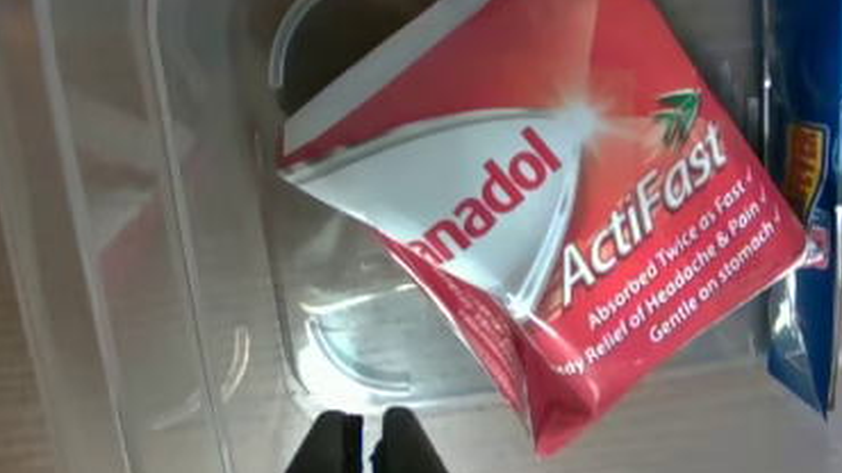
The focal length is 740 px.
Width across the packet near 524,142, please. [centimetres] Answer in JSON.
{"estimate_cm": 7.4}
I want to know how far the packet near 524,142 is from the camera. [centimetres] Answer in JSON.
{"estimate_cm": 12.3}
